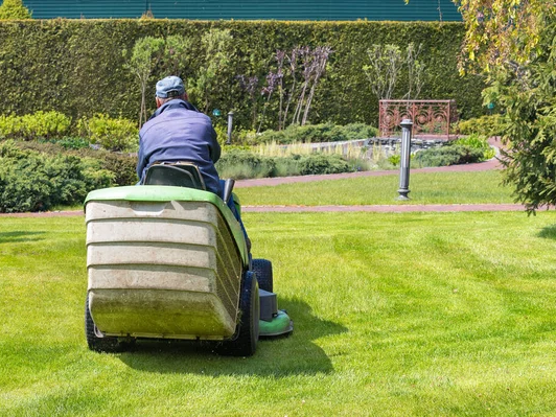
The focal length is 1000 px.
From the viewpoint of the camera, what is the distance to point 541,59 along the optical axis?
1015 centimetres

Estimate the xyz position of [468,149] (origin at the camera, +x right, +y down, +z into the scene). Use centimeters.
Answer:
(420, -129, 2204)

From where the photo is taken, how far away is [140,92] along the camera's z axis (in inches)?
1091

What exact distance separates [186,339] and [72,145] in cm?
1804

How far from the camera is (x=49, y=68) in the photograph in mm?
27972

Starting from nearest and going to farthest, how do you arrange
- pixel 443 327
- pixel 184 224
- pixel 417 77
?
pixel 184 224 < pixel 443 327 < pixel 417 77

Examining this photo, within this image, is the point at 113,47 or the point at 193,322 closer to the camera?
the point at 193,322

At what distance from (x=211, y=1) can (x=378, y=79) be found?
7.70m

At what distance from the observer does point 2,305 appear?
7.47 m

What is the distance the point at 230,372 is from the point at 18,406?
1275mm

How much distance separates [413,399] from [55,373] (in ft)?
6.95

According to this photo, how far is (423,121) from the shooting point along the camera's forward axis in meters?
26.6

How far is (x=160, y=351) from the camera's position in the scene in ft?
21.1

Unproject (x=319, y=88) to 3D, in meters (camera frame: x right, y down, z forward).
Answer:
(1.15, -3.35, 27.92)

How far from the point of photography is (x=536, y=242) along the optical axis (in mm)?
10166

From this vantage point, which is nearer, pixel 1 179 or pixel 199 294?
pixel 199 294

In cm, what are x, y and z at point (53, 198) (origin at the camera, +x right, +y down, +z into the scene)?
(-342, -16, 1521)

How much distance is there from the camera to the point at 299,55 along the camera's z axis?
28023 millimetres

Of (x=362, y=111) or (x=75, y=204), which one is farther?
(x=362, y=111)

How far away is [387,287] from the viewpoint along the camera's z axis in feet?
27.8

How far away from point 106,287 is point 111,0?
2860 cm

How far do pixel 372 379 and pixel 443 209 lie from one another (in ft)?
25.9

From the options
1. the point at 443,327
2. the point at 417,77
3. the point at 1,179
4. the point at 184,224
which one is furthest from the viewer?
the point at 417,77
